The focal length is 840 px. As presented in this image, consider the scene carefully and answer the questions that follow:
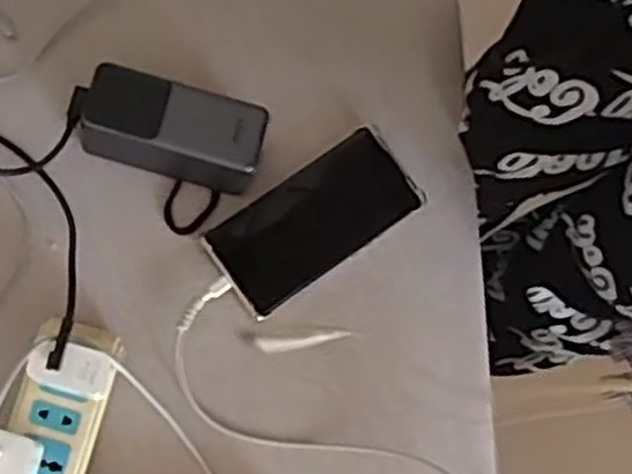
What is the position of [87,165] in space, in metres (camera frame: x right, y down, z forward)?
(-0.172, -0.054, 0.617)

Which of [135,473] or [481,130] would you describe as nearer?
[135,473]

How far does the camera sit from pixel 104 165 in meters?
0.621

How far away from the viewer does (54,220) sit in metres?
0.599

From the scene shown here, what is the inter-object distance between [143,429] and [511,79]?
0.363m

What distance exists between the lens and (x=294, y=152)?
65.3 cm

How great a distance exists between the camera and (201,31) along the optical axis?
0.685 meters

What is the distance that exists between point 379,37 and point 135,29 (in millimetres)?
202

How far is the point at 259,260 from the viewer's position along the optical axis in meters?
0.817

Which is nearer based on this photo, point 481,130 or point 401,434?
point 401,434

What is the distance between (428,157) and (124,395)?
0.301 m

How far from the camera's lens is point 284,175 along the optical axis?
646mm

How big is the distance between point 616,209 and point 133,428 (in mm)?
405

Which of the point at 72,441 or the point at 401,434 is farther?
the point at 401,434

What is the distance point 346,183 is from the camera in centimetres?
82.6

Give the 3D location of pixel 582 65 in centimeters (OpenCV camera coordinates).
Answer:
(16.7, -10.8, 59.5)

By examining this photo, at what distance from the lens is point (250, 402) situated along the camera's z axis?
0.607 metres

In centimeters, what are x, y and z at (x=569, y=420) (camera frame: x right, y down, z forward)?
(38.4, 28.9, 137.3)

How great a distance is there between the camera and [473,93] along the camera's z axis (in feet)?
2.351

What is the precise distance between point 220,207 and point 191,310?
0.279 feet

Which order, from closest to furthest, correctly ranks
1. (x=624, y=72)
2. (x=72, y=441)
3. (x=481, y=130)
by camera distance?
(x=72, y=441) → (x=624, y=72) → (x=481, y=130)

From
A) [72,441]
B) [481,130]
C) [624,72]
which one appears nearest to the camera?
[72,441]

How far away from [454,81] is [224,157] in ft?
0.781
